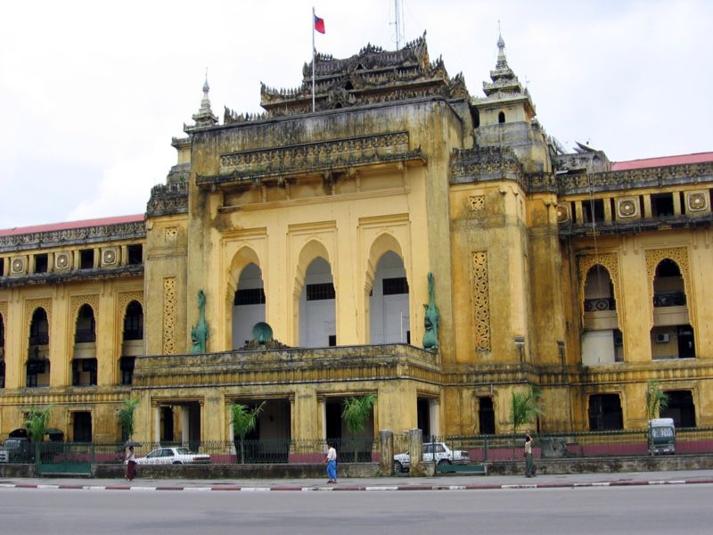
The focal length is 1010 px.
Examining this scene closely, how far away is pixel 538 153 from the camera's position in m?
42.9

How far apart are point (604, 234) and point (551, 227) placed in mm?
2182

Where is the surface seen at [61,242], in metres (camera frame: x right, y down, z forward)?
(-14.64, -1.21, 49.91)

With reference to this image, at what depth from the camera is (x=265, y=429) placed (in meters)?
39.8

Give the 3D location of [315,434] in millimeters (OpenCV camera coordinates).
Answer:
(-1422, 5733, 34562)

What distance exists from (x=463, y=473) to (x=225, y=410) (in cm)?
1041

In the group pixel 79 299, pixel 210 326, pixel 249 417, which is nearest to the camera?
pixel 249 417

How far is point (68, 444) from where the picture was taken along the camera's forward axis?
1330 inches

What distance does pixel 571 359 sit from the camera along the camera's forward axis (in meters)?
41.3

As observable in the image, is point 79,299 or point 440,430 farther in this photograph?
point 79,299

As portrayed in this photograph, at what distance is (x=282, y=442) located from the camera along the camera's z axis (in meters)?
34.8

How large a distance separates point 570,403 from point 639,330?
405 centimetres

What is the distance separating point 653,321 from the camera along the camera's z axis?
134ft

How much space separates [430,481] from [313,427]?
8.62 m

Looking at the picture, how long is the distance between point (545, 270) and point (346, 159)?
927 cm

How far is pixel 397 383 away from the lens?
112ft

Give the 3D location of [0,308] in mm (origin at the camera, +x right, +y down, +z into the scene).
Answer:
(-18135, 2065, 51312)

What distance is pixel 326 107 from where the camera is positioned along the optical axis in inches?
1890

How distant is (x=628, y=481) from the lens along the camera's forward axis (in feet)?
78.4

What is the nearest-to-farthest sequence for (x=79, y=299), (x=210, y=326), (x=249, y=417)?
(x=249, y=417)
(x=210, y=326)
(x=79, y=299)

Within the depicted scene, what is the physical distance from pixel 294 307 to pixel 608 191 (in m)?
13.8

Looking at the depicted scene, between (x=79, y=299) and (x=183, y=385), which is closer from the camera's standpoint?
(x=183, y=385)
